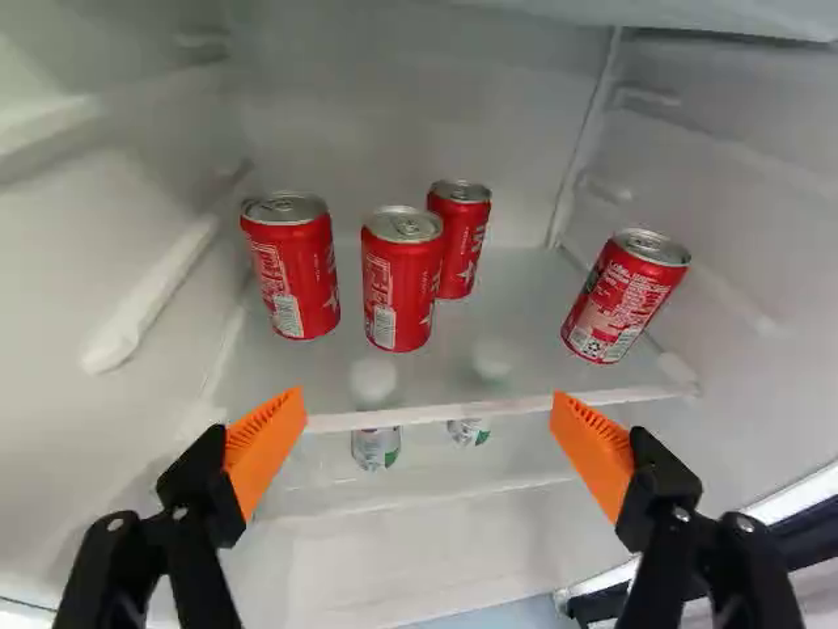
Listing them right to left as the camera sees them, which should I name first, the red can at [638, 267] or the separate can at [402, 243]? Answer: the red can
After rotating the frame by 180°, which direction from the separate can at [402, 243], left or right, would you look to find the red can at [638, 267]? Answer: left
